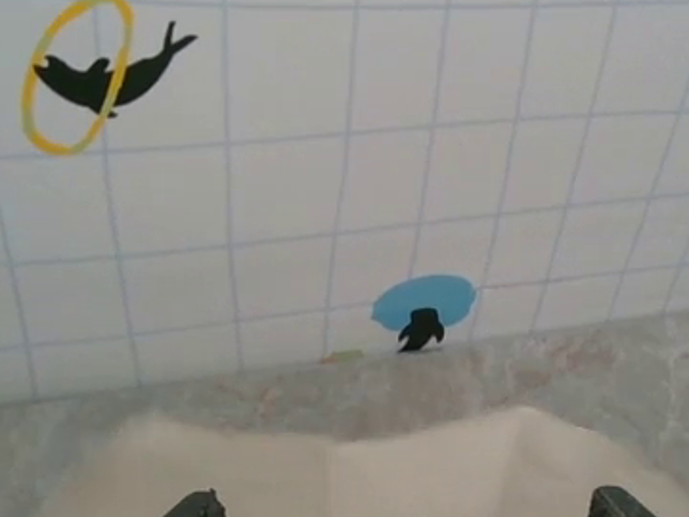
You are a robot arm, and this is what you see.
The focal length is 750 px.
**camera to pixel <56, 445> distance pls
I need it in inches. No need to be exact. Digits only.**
21

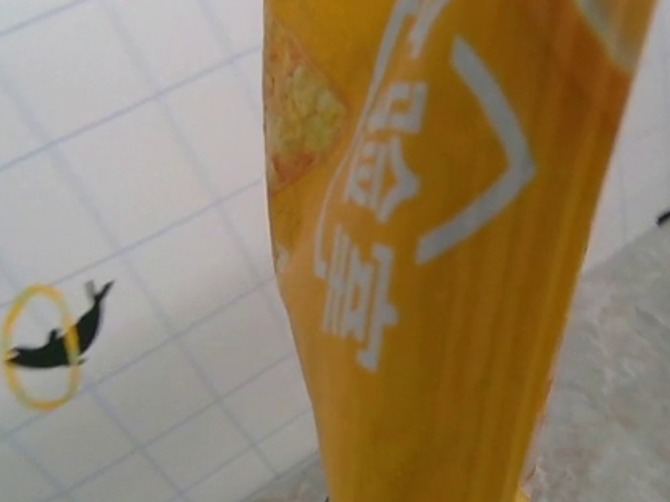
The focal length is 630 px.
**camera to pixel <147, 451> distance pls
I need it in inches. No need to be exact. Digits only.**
23

